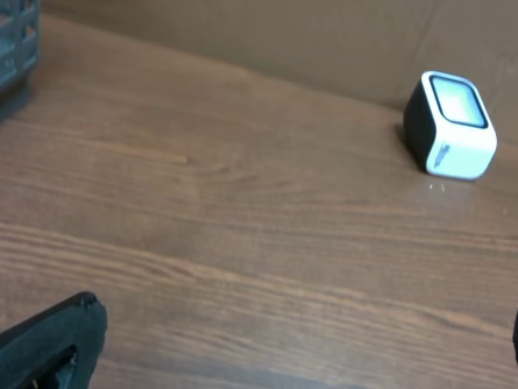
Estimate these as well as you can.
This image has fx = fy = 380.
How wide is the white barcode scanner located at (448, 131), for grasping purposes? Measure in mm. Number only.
115

